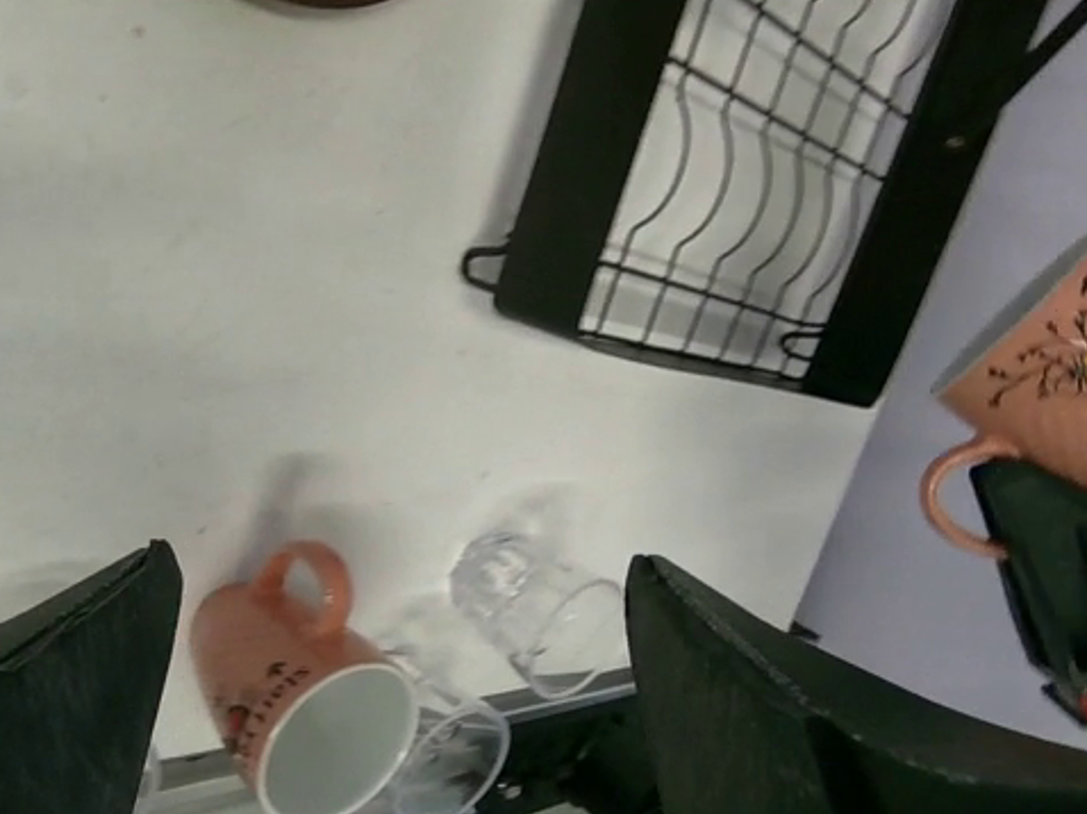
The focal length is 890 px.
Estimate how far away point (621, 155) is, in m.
0.326
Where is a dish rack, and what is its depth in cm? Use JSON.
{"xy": [760, 155], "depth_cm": 46.0}
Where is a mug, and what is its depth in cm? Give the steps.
Pixel: (319, 742)
Opposite edges: (246, 586), (367, 802)
Apparent span = √((367 - 246)² + (802 - 586)²) = 248 px
True span ≈ 9.6 cm
Distance = focal length · true span / apparent span = 890 · 9.6 / 248 = 34.5 cm
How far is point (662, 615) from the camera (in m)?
0.125
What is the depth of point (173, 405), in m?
0.326
